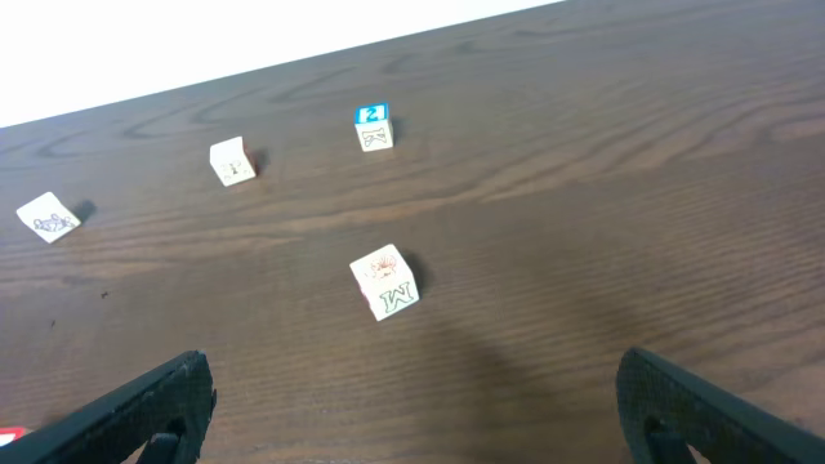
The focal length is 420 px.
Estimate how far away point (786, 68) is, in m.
0.37
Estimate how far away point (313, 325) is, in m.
0.27
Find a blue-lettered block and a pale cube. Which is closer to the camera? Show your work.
Blue-lettered block: at (374, 124), depth ≈ 37.1 cm
Pale cube: at (384, 277), depth ≈ 25.2 cm
Compare the depths: 25.2 < 37.1
Answer: pale cube
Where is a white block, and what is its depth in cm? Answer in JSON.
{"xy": [49, 219], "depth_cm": 37.0}
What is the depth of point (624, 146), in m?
0.34
